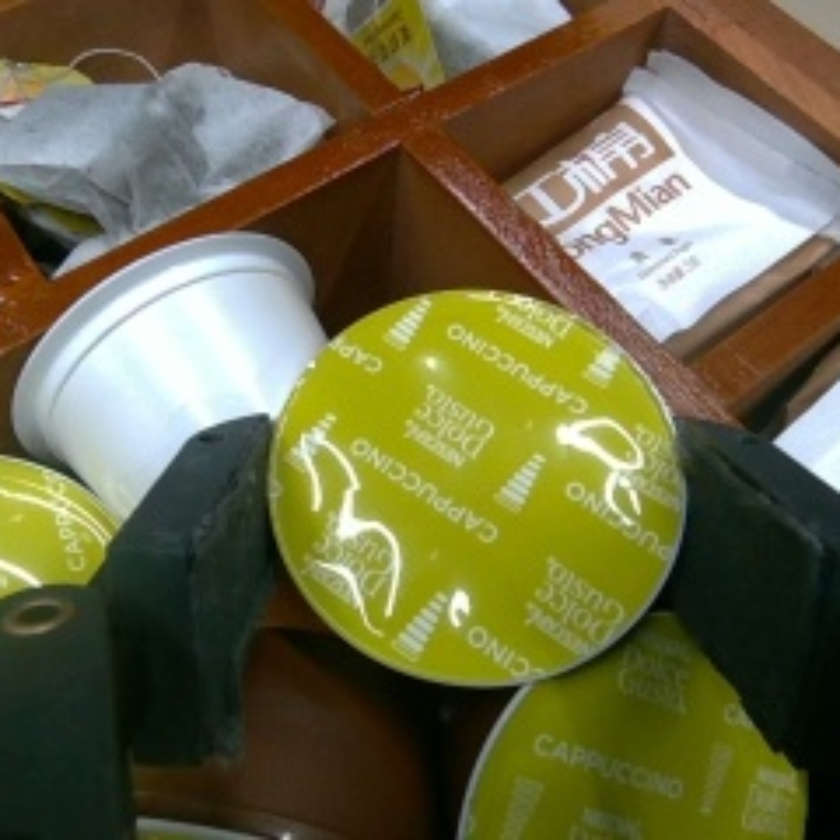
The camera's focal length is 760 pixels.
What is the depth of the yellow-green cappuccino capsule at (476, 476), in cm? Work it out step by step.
True size: about 4.9 cm
Edges: (476, 292), (476, 684)
Size in pixels = 684 - 292 = 392 px
Distance from the camera = focal length * true size / size in pixels = 760 * 4.9 / 392 = 9.5 cm
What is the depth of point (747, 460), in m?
0.078
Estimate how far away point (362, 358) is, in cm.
9.8
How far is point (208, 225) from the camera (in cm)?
11.3
